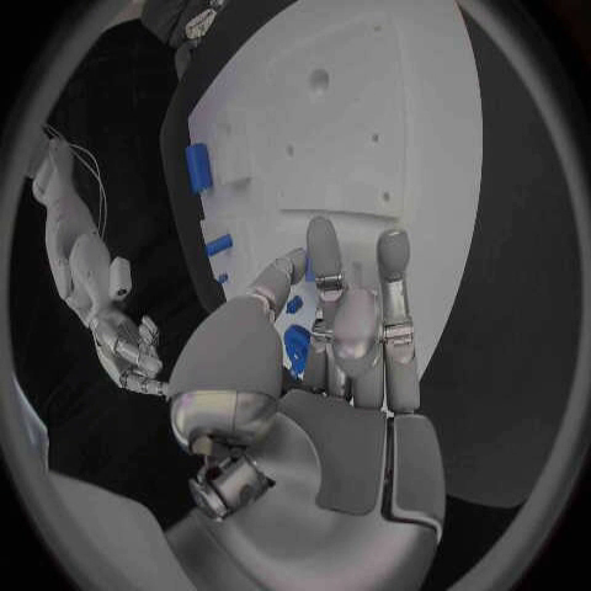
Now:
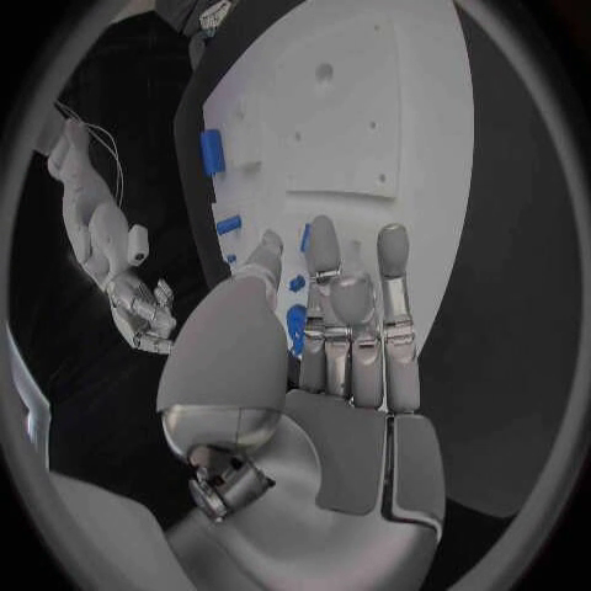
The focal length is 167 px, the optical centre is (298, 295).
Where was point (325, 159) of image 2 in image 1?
[323, 175]
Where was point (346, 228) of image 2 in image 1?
[347, 248]
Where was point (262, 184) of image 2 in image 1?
[254, 201]
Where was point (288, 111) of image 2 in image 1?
[280, 122]
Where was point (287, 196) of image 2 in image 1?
[281, 214]
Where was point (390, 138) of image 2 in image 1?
[395, 152]
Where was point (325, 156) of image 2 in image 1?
[323, 172]
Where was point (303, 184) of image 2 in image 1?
[299, 201]
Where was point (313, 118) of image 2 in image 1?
[308, 130]
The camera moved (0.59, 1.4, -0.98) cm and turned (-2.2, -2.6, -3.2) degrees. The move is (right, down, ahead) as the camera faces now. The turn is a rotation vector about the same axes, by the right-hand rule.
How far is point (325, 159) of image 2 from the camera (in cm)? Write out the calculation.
In image 1: (323, 175)
Lens distortion: too large to triangulate
Estimated depth ≈ 12.5 cm
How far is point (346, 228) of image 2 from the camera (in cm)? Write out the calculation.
In image 1: (347, 248)
Lens distortion: too large to triangulate
Estimated depth ≈ 14.4 cm
